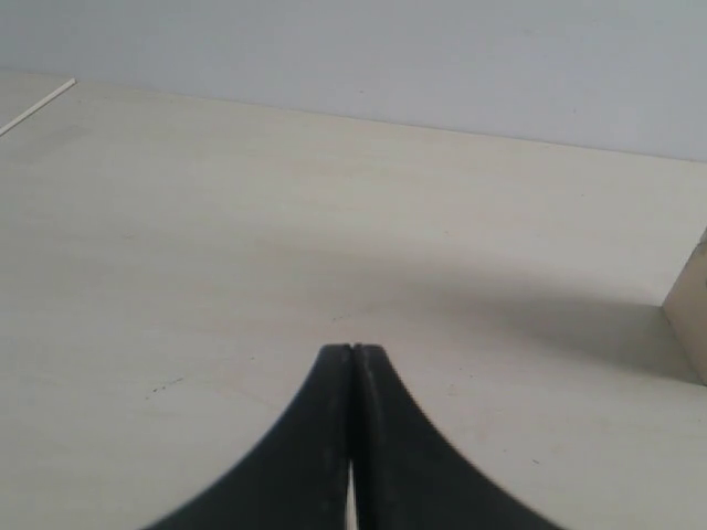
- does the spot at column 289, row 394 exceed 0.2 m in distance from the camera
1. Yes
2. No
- 1. Yes
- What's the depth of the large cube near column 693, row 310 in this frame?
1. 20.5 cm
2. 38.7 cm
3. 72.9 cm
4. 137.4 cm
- 2. 38.7 cm
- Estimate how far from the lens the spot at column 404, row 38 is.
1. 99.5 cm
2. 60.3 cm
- 2. 60.3 cm
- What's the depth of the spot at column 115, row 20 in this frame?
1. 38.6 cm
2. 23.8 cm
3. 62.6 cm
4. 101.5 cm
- 3. 62.6 cm
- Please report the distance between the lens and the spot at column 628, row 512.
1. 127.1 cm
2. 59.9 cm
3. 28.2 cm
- 3. 28.2 cm
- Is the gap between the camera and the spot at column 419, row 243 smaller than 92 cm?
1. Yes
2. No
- 1. Yes
